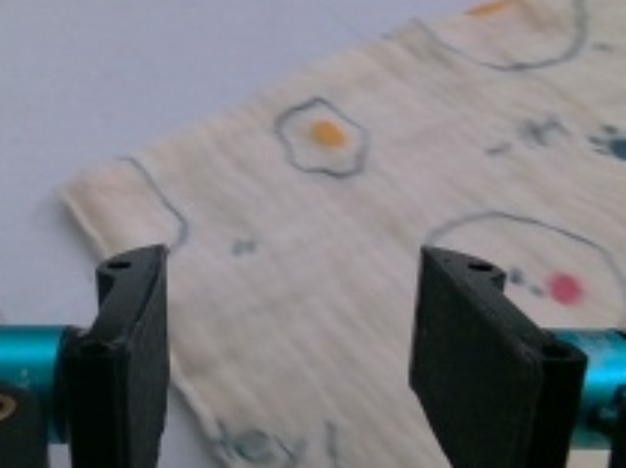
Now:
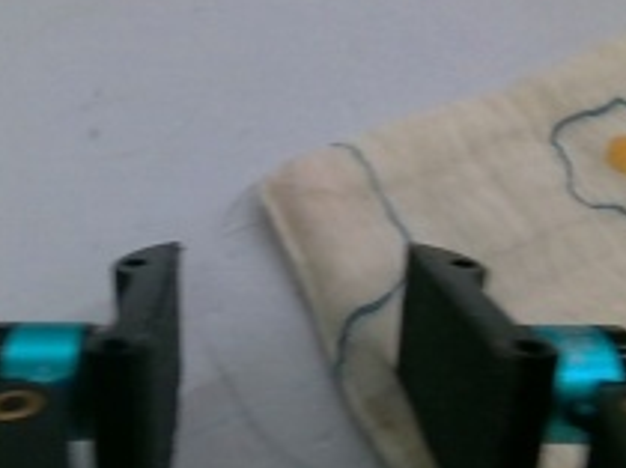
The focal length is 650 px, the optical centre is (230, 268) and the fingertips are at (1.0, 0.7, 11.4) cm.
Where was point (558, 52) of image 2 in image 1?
[279, 70]
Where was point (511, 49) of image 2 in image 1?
[246, 71]
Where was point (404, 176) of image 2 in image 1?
[172, 174]
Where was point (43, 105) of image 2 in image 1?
out of view
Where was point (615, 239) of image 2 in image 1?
[323, 191]
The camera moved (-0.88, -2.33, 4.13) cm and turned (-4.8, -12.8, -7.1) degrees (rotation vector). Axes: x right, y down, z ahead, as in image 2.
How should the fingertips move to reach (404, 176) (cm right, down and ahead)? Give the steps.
Same point in image 1: (172, 174)
Lens distortion: small
Corrected for the turn = (172, 174) rotated by (4.8, 12.8, 7.1) degrees = (334, 119)
Disparity in x = 334 - 404 = -70 px
Pixels from centre = 334 - 230 = 104 px
Depth = (focal length · move right - pixels from centre · move ahead) / disparity = (650 · (-0.88) - 104 · 4.13) / (-70) = (-572 - 429.52) / (-70) = -1001.52 / (-70) = 14.3 cm
Right of the camera = (x - centre x) · depth / focal length = (404 - 230) · 14.3 / 650 = 3.8 cm
Down from the camera = (y - centre y) · depth / focal length = (176 - 268) · 14.3 / 650 = -2.0 cm
From the fingertips = (right, down, depth) - fingertips = (3.8, -2.0, 14.3) - (1.0, 0.7, 11.4) = (2.8, -2.7, 2.9) cm
Between the fingers? no
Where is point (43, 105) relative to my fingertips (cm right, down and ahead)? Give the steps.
Same point in image 1: out of view, so can't triangulate
Estimated depth ≈ 14.9 cm
Right of the camera = (x - centre x) · depth / focal length = (43 - 230) · 14.9 / 650 = -4.3 cm
Down from the camera = (y - centre y) · depth / focal length = (105 - 268) · 14.9 / 650 = -3.7 cm
From the fingertips = (right, down, depth) - fingertips = (-4.3, -3.7, 14.9) - (1.0, 0.7, 11.4) = (-5.3, -4.4, 3.5) cm
Between the fingers? no
